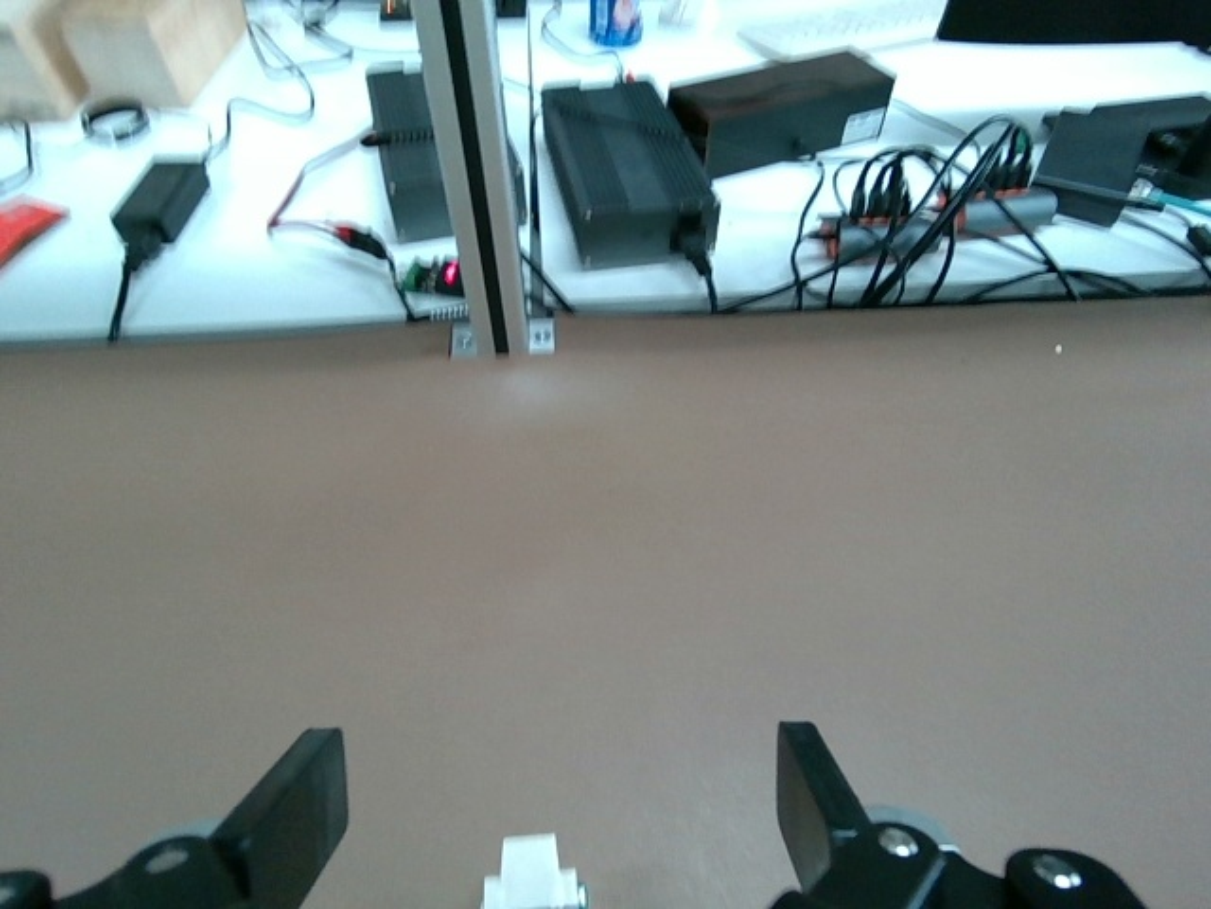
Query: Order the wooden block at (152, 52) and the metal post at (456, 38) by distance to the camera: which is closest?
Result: The metal post.
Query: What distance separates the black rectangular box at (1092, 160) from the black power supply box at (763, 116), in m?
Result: 0.321 m.
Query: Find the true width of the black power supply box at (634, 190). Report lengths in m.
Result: 0.123 m.
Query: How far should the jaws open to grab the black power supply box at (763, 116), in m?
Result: 0.093 m.
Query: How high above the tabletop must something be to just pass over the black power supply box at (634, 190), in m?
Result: 0.053 m.
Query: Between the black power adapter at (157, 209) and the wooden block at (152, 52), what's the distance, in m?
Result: 0.248 m.
